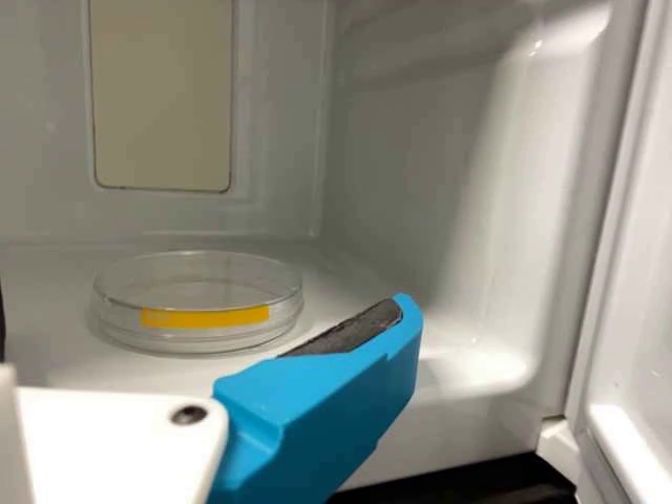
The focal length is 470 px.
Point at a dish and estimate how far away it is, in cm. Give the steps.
Pixel: (201, 334)
Endpoints: (90, 302), (302, 302)
Size in pixels = 302 - 90 = 212 px
Physical size ≈ 8.5 cm
Depth = focal length · physical size / size in pixels = 470 · 8.5 / 212 = 18.8 cm
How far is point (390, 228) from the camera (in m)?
0.28
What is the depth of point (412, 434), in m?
0.16
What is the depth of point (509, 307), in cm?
18.5
